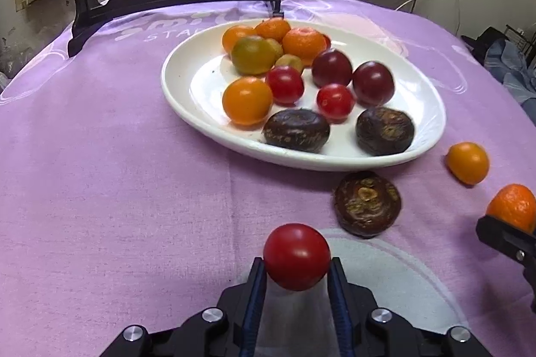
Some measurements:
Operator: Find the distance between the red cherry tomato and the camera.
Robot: 0.107 m
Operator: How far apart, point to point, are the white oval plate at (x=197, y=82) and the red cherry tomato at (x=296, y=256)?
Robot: 0.190 m
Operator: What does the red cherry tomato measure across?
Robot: 0.029 m
